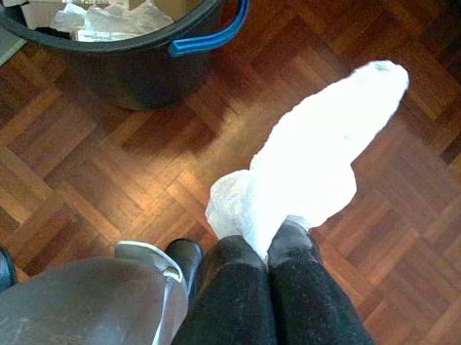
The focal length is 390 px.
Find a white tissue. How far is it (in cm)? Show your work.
Position in the image: (116, 22)
Opposite edges: (51, 24), (168, 16)
Size in the image = √((168 - 51)² + (24 - 16)²) = 117 px
Real size ≈ 13.7 cm
Distance from the camera = focal length · real size / size in the image = 390 · 13.7 / 117 = 45.7 cm
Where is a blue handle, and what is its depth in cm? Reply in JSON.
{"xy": [192, 45], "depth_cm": 43.0}
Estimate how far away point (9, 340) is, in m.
0.122
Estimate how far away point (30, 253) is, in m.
0.636
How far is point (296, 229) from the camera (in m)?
0.086
